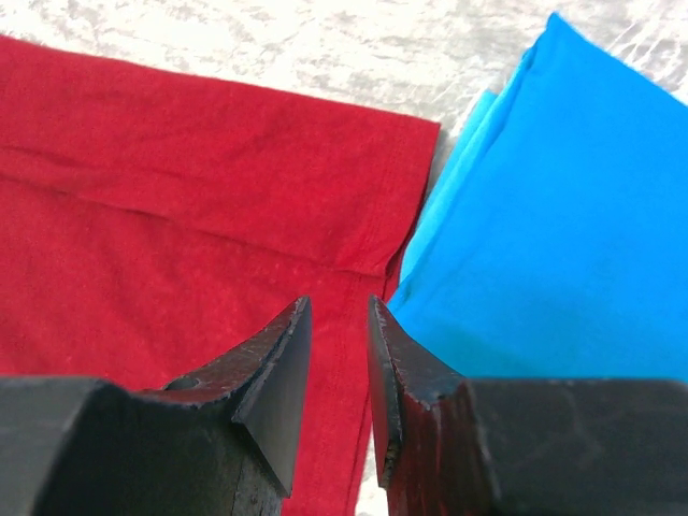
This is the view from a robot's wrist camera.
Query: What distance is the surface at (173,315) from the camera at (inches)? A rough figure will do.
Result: roughly 10 inches
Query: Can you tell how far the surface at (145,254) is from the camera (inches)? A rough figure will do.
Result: roughly 10 inches
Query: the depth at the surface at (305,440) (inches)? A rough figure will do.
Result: roughly 10 inches
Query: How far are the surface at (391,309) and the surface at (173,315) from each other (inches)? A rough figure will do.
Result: roughly 5 inches
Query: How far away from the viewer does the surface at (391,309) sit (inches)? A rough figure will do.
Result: roughly 9 inches
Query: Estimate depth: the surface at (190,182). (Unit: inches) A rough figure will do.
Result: roughly 10 inches
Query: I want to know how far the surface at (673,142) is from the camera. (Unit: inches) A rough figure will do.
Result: roughly 9 inches
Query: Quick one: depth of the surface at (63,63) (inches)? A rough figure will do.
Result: roughly 10 inches
